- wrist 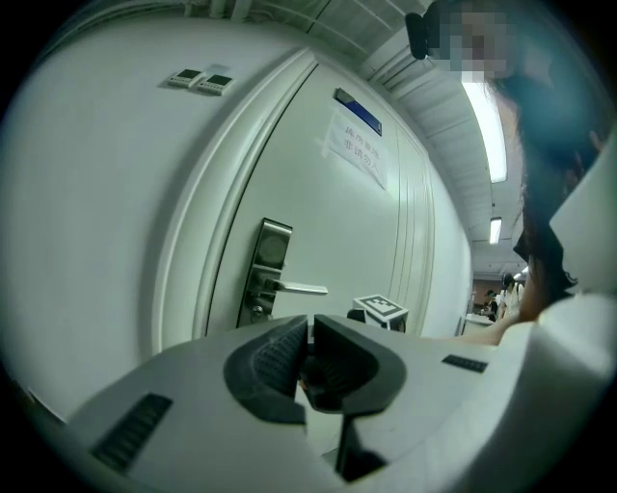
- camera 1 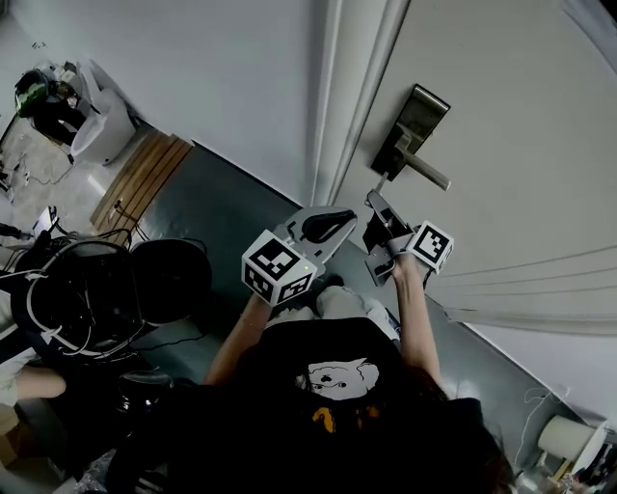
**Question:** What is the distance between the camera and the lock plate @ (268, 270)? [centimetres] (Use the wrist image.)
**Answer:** 29.8 cm

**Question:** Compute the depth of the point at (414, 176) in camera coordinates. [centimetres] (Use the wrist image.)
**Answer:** 68.2 cm

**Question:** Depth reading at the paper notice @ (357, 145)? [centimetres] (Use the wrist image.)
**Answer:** 46.3 cm

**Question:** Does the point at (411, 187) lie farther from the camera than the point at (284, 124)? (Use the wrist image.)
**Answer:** Yep

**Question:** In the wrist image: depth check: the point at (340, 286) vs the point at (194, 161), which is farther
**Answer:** The point at (340, 286)

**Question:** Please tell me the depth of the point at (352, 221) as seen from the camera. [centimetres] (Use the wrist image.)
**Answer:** 42.7 cm

